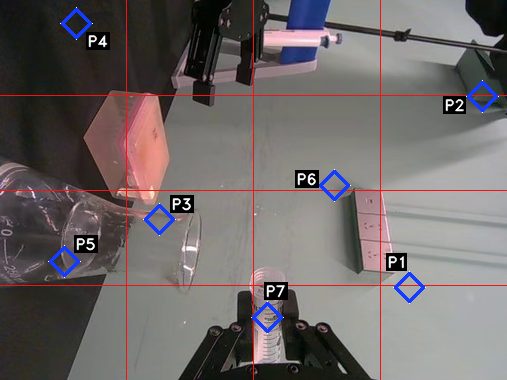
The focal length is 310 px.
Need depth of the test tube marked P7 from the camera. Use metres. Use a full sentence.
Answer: The range from the camera to the test tube marked P7 is 0.148 m.
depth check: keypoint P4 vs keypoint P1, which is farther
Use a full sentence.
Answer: Of keypoint P4 and keypoint P1, the one with the larger depth is keypoint P1.
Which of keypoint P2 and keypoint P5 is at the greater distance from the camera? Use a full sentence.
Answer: Comparing keypoint P5 and keypoint P2, the more distant object is keypoint P2.
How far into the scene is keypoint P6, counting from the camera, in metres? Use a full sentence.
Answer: The photo places keypoint P6 at a depth of 0.947 m.
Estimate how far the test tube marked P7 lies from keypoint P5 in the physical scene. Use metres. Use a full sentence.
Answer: Going straight from keypoint P5 to the test tube marked P7 covers 0.099 m.
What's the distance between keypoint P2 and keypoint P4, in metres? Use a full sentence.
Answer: The estimated distance from keypoint P4 to keypoint P2 is 1.437 m.
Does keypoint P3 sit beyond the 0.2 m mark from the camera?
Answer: nope
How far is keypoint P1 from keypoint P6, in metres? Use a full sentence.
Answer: The direct distance between keypoint P1 and keypoint P6 works out to 0.343 m.
